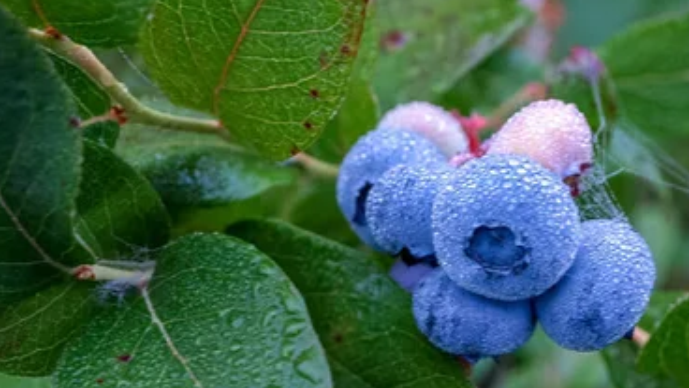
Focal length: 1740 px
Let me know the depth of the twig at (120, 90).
~17.3 centimetres
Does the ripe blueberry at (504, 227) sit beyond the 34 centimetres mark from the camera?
No
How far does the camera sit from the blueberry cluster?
~15.5 centimetres
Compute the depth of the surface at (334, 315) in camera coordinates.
~17.5 centimetres
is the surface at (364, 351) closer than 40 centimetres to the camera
Yes
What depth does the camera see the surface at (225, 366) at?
~15.5 centimetres
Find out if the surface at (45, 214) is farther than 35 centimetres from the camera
No
